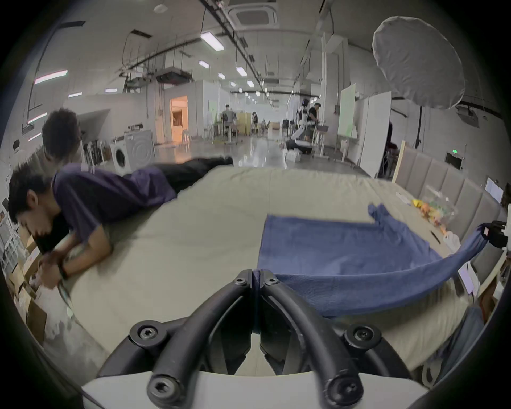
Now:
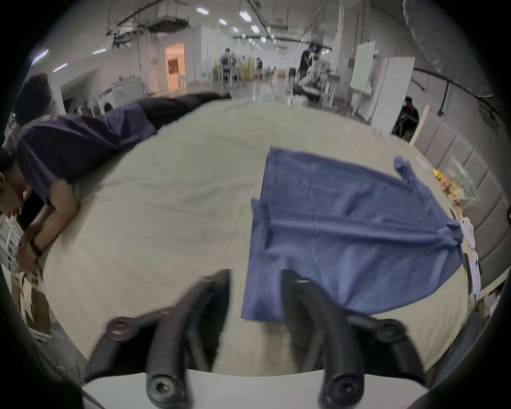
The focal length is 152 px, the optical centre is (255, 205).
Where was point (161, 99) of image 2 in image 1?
[177, 165]
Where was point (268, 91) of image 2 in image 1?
[264, 145]
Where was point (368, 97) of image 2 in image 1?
[355, 140]
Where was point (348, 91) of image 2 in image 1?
[336, 138]
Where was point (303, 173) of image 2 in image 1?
[289, 234]
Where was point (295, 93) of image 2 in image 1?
[288, 148]
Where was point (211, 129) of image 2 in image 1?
[222, 198]
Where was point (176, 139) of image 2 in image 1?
[194, 206]
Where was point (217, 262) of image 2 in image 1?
hidden
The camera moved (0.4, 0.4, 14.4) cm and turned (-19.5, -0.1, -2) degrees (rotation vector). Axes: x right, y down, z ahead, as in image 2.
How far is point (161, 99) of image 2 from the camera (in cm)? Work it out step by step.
Match in image 1: (177, 165)
Lens distortion: too large to triangulate
Depth by eye: about 46.0 cm
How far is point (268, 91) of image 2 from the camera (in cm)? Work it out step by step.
Match in image 1: (264, 145)
Lens distortion: too large to triangulate
Depth by eye: about 358.1 cm
